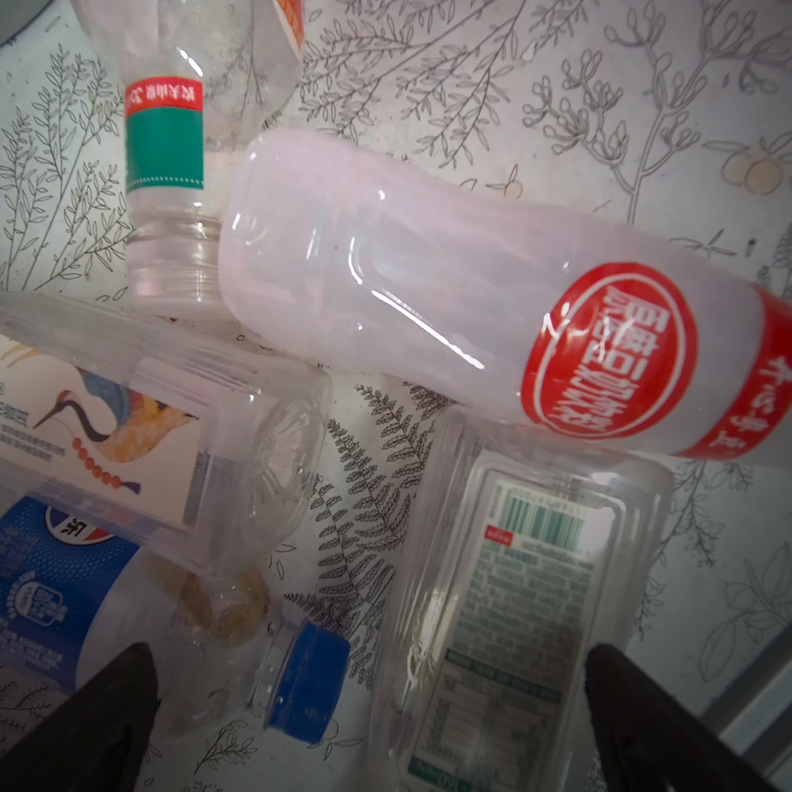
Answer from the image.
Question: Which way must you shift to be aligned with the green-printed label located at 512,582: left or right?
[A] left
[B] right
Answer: B

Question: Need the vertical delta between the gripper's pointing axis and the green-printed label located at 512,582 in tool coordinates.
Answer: up: 1.1 centimeters

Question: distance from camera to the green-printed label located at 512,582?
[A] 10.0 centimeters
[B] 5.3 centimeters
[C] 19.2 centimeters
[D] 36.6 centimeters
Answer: A

